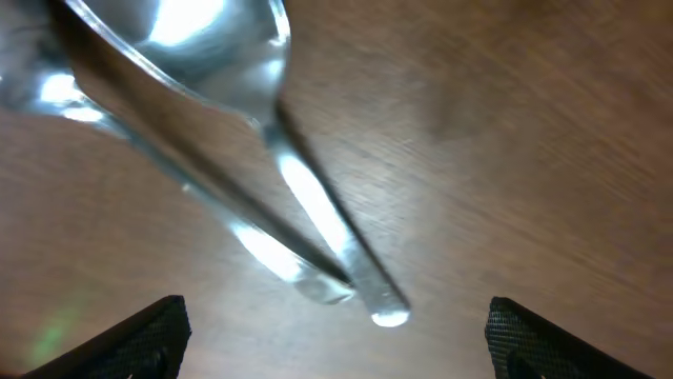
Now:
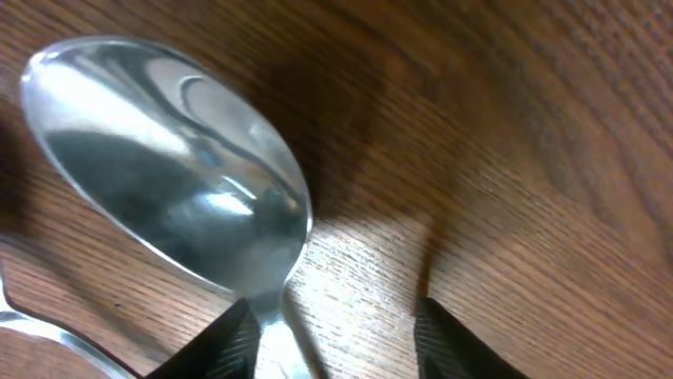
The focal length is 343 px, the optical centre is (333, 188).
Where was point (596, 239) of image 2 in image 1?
[610, 22]
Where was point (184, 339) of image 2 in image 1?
[224, 148]
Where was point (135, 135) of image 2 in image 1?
out of view
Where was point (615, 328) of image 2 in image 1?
[621, 128]
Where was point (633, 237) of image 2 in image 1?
[651, 17]
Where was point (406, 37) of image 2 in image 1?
out of view
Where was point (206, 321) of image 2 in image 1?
[241, 128]
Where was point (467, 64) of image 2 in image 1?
out of view
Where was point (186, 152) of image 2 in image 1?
out of view
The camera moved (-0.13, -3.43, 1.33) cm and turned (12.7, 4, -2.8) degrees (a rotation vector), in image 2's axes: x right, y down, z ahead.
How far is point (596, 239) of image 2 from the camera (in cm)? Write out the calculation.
Match in image 1: (610, 22)
Lens distortion: small
Without the rotation = (610, 22) rotated by (-12.7, -4, 2.8) degrees = (560, 125)
Shift in y = 125 - 239 = -114 px
Pixels from centre = 125 - 188 = -63 px
Depth = (focal length · move down - pixels from centre · move ahead) / shift = (343 · (-3.43) - (-63) · 1.33) / (-114) = (-1176.49 - (-83.79)) / (-114) = -1092.7 / (-114) = 9.6 cm
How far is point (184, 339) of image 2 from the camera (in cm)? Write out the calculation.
Match in image 1: (224, 148)
Lens distortion: small
Without the rotation = (224, 148) rotated by (-12.7, -4, 2.8) degrees = (198, 218)
Shift in y = 218 - 339 = -121 px
Pixels from centre = 218 - 188 = 30 px
Depth = (focal length · move down - pixels from centre · move ahead) / shift = (343 · (-3.43) - 30 · 1.33) / (-121) = (-1176.49 - 39.9) / (-121) = -1216.39 / (-121) = 10.1 cm
